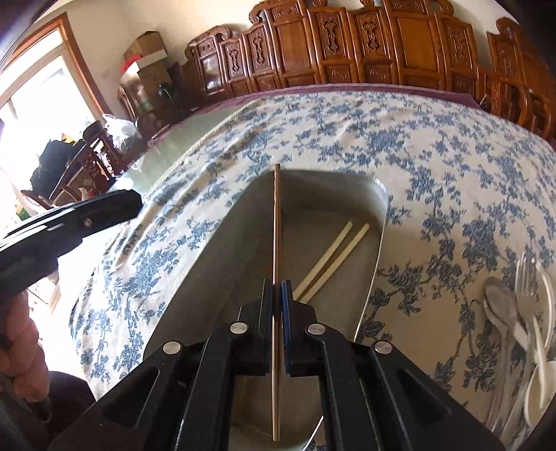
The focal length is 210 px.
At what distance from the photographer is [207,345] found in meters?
0.068

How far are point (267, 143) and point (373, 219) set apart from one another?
25.8 centimetres

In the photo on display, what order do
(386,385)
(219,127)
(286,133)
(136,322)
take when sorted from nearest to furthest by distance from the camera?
(386,385) → (136,322) → (286,133) → (219,127)

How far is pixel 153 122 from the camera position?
132.5 centimetres

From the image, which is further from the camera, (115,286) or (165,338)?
(115,286)

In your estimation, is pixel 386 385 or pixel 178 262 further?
pixel 178 262

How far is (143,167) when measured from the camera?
56.1 centimetres

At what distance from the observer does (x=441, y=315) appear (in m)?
0.120

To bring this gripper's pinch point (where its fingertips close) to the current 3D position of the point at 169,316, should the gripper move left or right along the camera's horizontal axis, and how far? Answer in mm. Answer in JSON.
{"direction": "left", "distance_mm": 78}

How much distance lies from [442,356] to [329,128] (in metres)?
0.367

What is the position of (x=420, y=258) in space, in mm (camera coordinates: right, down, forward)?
(124, 21, 155)

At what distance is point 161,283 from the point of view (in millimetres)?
224

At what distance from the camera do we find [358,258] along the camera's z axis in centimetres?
17.3

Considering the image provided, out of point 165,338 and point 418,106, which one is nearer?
point 165,338

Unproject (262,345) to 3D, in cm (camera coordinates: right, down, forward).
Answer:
(-0.5, 4.2, 7.4)

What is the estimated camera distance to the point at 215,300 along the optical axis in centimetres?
17.5

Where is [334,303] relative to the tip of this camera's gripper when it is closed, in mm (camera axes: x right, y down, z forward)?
(44, 17, 28)

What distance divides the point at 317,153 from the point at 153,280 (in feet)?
0.929

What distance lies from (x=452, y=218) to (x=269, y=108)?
1.675ft

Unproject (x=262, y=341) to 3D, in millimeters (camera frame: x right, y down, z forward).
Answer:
(-6, 42, 75)

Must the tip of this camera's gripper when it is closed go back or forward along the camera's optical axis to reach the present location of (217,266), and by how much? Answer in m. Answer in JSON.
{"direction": "forward", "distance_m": 0.043}

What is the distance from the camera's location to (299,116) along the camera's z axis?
1.350ft

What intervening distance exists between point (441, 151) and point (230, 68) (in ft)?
5.062

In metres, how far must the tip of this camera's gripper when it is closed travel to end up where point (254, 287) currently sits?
0.064

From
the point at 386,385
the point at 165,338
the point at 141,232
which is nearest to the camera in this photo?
the point at 386,385

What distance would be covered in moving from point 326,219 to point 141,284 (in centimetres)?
24.1

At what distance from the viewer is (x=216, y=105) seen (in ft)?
4.338
